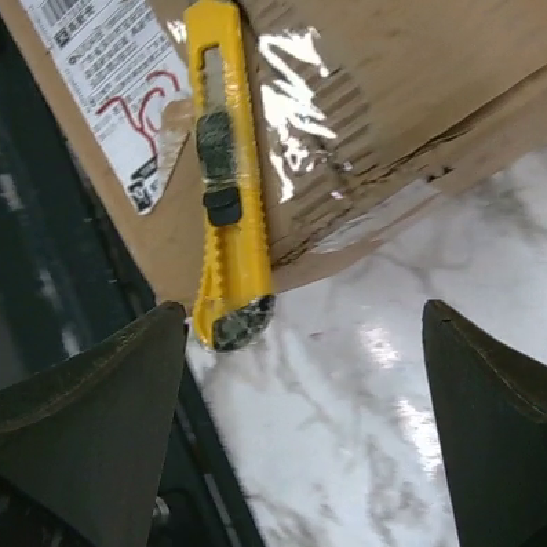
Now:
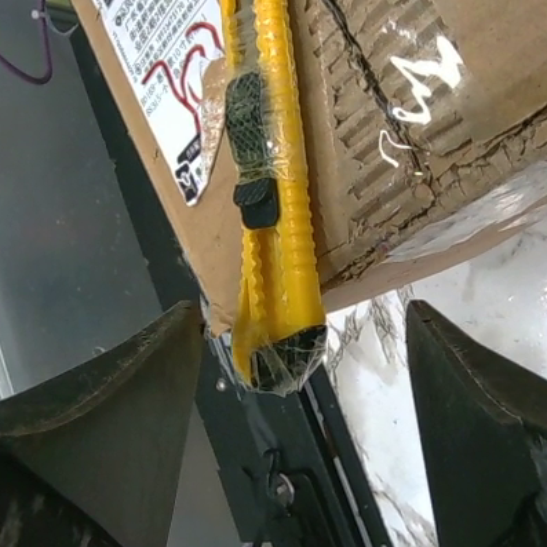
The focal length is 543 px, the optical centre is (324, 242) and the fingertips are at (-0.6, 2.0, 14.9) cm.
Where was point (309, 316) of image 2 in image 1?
[264, 288]
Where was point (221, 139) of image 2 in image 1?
[178, 161]
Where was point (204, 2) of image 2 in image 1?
[166, 56]
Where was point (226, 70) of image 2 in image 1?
[191, 109]
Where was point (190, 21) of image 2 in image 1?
[151, 69]
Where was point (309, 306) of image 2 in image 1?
[263, 281]
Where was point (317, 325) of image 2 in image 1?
[269, 294]
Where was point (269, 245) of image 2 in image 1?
[226, 240]
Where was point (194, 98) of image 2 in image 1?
[152, 128]
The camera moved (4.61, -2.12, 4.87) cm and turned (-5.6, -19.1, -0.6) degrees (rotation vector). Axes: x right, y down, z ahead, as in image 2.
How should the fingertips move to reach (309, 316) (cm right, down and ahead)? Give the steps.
Match in image 1: (264, 288)
Lens distortion: small
Corrected for the turn = (264, 288) rotated by (5.6, 19.1, 0.6) degrees = (447, 235)
Shift in x = 447 - 309 = 138 px
Pixels from centre = 447 - 324 = 123 px
Depth = (focal length * move right - pixels from centre * move ahead) / shift = (543 * 4.61 - 123 * 4.87) / 138 = (2503.23 - 599.01) / 138 = 1904.22 / 138 = 13.8 cm
Right of the camera = (x - centre x) * depth / focal length = (309 - 324) * 13.8 / 543 = -0.4 cm
Down from the camera = (y - centre y) * depth / focal length = (316 - 242) * 13.8 / 543 = 1.9 cm
From the fingertips = (right, down, depth) - fingertips = (-0.4, 1.9, 13.8) - (-0.6, 2.0, 14.9) = (0.2, -0.1, -1.1) cm
Between the fingers? yes
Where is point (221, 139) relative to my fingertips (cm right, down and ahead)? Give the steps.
Match in image 1: (178, 161)
Lens distortion: small
Corrected for the turn = (178, 161) rotated by (5.6, 19.1, 0.6) degrees = (363, 108)
Shift in x = 363 - 221 = 142 px
Pixels from centre = 363 - 324 = 39 px
Depth = (focal length * move right - pixels from centre * move ahead) / shift = (543 * 4.61 - 39 * 4.87) / 142 = (2503.23 - 189.93) / 142 = 2313.3 / 142 = 16.3 cm
Right of the camera = (x - centre x) * depth / focal length = (221 - 324) * 16.3 / 543 = -3.1 cm
Down from the camera = (y - centre y) * depth / focal length = (139 - 242) * 16.3 / 543 = -3.1 cm
From the fingertips = (right, down, depth) - fingertips = (-3.1, -3.1, 16.3) - (-0.6, 2.0, 14.9) = (-2.5, -5.1, 1.4) cm
Between the fingers? no
